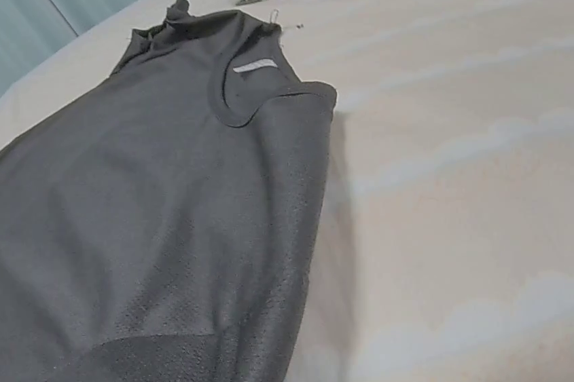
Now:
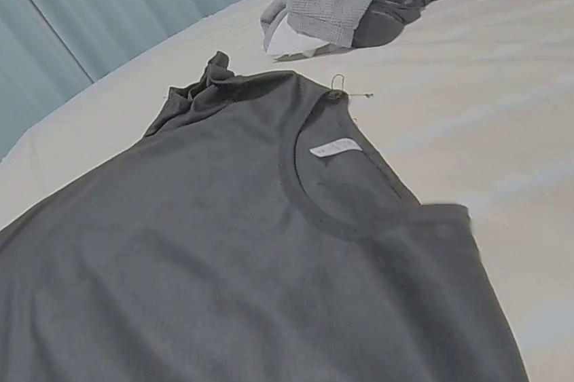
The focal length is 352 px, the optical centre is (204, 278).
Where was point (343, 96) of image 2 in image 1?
[276, 28]
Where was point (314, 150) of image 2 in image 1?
[237, 69]
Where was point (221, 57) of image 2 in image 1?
[181, 1]
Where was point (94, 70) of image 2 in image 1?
[81, 26]
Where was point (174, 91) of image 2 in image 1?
[136, 33]
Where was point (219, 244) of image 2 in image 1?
[149, 147]
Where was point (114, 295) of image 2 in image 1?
[64, 197]
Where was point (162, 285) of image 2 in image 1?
[101, 183]
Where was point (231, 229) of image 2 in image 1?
[161, 136]
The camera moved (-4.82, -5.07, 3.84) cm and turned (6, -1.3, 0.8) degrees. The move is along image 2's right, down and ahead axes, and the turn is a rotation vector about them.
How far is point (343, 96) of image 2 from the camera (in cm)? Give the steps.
In image 1: (276, 28)
Lens distortion: too large to triangulate
Depth ≈ 28.3 cm
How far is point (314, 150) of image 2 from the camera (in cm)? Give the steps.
In image 1: (237, 69)
Lens distortion: too large to triangulate
Depth ≈ 24.5 cm
